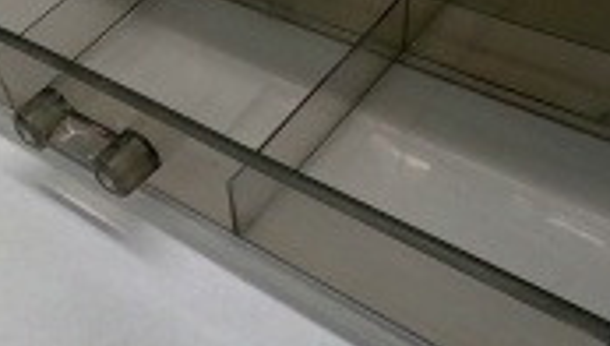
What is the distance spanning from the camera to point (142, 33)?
0.206 m

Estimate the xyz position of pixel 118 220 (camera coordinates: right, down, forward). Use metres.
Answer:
(-0.041, 0.010, 0.163)

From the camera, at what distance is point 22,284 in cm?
15.2

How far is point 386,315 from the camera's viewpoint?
145 mm

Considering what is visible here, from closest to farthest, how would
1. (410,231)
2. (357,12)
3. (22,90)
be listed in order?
(410,231) < (22,90) < (357,12)

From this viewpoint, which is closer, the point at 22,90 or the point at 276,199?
the point at 276,199

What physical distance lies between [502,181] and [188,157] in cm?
6.6

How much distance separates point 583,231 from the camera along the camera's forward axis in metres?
0.160

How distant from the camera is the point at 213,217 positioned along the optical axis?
160 millimetres

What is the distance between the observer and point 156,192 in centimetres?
16.6

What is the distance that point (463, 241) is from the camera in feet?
0.522

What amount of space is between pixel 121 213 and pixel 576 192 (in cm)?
9.3

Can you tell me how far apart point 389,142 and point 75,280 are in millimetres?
75

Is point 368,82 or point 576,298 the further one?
point 368,82

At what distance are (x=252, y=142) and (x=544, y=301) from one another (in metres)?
0.084

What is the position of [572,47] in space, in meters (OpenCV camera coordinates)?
(0.052, -0.025, 0.170)

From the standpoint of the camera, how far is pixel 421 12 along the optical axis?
183 mm

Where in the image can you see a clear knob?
(86, 139)
